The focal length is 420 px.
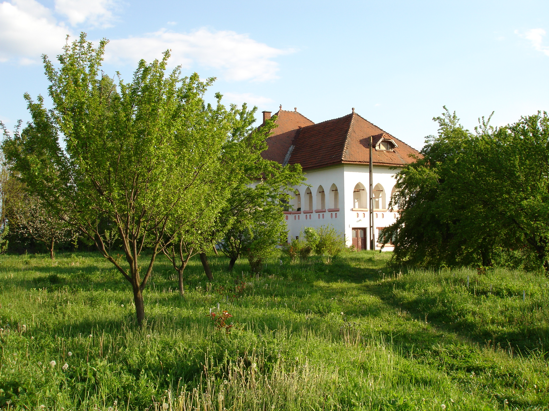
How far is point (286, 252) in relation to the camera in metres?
25.0

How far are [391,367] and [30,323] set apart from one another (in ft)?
21.0

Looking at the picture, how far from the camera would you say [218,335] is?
6.48 meters

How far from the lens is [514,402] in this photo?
5.43 metres

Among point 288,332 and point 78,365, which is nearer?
point 78,365

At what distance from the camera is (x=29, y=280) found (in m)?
13.6

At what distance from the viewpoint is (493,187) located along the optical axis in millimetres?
12852

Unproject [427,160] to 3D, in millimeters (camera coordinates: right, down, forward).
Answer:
(6767, -1971, 18469)

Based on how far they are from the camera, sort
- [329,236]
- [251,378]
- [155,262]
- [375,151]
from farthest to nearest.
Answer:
[375,151], [329,236], [155,262], [251,378]

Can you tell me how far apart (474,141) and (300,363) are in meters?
11.9

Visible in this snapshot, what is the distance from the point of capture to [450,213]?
14344mm

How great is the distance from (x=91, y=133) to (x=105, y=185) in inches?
34.3

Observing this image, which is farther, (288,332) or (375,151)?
(375,151)

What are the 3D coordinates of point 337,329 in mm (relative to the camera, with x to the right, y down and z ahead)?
(1252, 2463, 8297)

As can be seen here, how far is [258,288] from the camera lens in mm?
12945

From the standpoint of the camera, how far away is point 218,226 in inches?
481

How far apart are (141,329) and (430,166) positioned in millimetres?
14921

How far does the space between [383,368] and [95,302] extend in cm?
731

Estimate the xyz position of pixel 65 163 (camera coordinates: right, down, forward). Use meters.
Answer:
(-3.51, -0.71, 7.01)

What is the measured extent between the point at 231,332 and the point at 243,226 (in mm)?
7911

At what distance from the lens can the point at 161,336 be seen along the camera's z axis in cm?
678

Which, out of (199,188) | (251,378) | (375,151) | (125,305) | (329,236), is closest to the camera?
(251,378)
